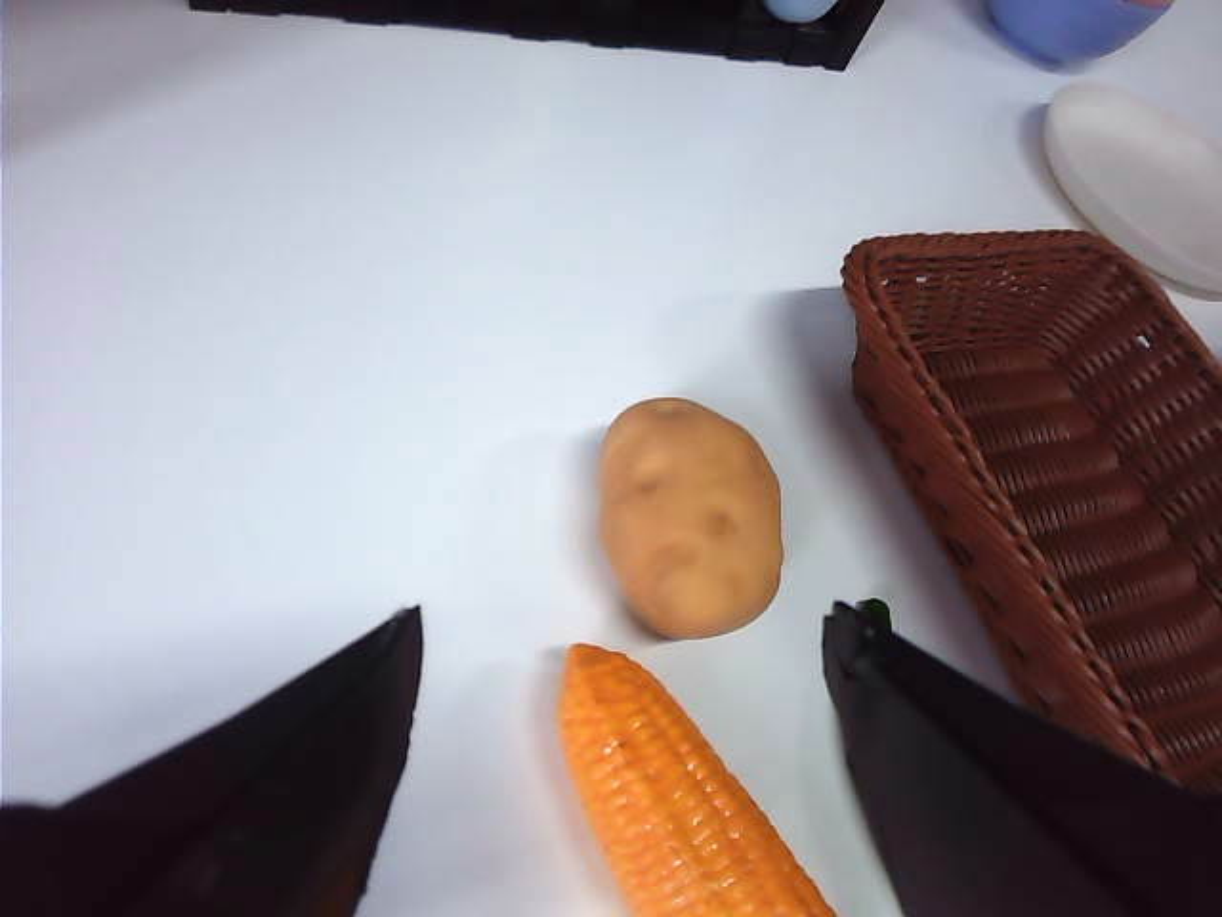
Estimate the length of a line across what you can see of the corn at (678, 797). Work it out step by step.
True span ≈ 4.2 cm
Edge pixels: (601, 853), (724, 765)
Apparent span = sqrt((724 - 601)^2 + (853 - 765)^2) = 151 px
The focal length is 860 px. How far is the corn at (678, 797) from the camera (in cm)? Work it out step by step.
Depth = focal length * true span / apparent span = 860 * 4.2 / 151 = 23.9 cm
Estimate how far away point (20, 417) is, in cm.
28.9
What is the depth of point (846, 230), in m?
0.495
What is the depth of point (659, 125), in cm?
49.1
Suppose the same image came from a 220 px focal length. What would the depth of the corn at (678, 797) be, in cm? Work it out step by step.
Depth = focal length * true span / apparent span = 220 * 4.2 / 151 = 6.1 cm
